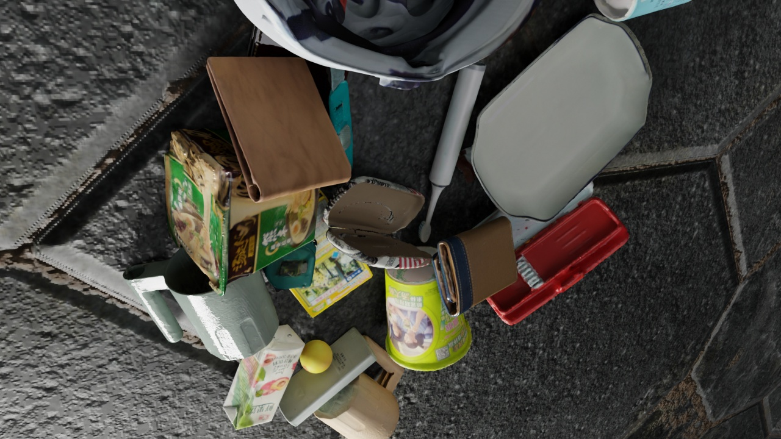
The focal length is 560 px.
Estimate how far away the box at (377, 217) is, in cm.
59.1
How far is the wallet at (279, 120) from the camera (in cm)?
45.0
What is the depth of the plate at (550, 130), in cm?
64.7
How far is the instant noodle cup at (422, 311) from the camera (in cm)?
69.2
